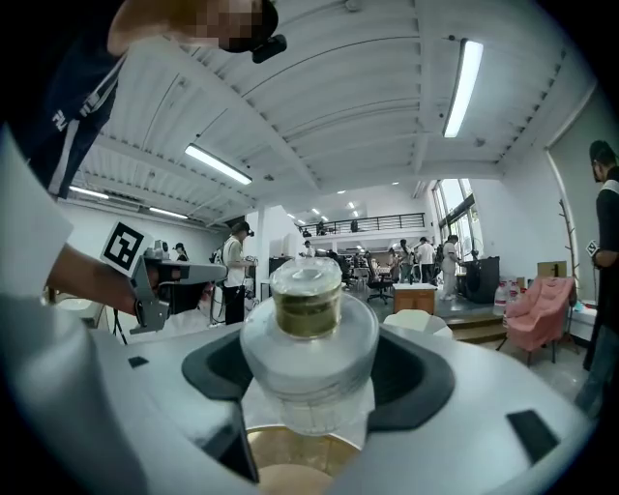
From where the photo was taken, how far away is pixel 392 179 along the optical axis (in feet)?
7.710

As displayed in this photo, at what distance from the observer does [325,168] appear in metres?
2.547

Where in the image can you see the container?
[308, 318]

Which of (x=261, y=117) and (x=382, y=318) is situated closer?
(x=261, y=117)

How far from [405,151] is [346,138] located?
1.023 metres

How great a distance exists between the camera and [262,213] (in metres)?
3.564

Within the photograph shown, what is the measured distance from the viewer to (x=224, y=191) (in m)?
2.980

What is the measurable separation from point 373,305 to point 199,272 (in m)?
3.159

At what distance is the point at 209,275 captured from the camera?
0.208 m

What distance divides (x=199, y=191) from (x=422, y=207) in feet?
21.526

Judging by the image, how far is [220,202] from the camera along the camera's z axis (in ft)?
12.143

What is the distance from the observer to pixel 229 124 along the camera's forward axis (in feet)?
4.690

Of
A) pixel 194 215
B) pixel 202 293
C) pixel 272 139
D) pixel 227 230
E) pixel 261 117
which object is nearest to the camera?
pixel 202 293

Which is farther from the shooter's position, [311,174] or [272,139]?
[311,174]

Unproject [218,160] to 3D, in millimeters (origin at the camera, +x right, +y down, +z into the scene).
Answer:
(-1374, -1297, 1729)

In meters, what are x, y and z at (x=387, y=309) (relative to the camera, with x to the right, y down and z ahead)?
(1.371, 1.100, 2.413)

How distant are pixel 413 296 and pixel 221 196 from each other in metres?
4.543

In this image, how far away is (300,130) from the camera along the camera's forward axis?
5.467ft
